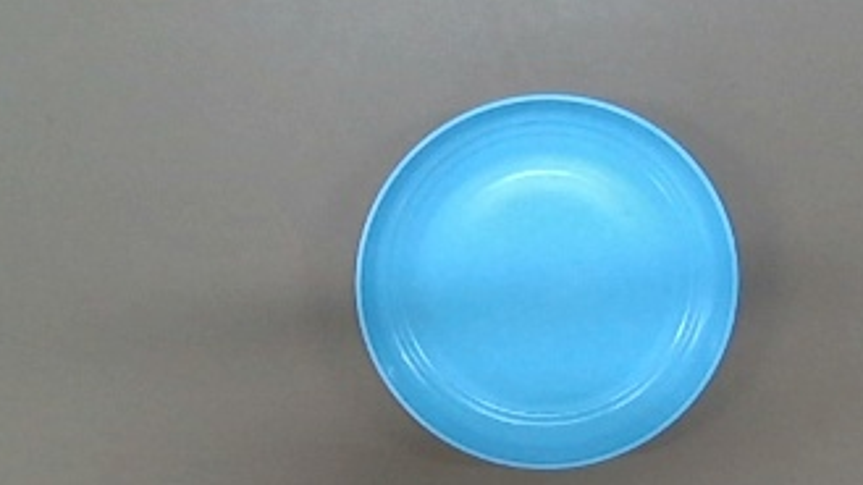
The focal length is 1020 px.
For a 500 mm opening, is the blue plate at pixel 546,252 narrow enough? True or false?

True.

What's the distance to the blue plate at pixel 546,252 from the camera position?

542 mm.

